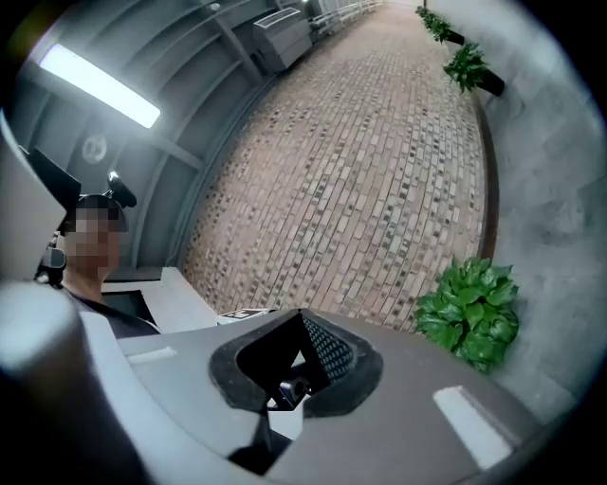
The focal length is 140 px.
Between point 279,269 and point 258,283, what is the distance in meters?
0.224

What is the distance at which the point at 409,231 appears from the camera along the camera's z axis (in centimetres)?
79.3

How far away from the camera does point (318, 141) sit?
3.506 feet

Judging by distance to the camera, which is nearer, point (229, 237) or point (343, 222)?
point (343, 222)

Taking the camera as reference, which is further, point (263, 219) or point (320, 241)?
point (263, 219)

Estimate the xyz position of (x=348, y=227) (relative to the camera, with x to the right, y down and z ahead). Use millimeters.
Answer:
(308, -80, 921)

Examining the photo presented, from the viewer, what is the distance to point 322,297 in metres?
0.920

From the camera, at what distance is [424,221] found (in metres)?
0.765

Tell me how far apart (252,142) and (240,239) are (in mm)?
1041

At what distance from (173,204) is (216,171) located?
653 millimetres

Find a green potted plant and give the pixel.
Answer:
(469,316)

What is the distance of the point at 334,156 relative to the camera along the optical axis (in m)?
1.008

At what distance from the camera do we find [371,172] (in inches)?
35.75

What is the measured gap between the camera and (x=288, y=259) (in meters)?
1.028

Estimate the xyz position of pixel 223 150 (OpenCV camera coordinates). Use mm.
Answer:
(-940, -1073, 1419)

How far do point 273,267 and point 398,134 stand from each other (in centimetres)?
145.2

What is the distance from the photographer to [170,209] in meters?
1.315
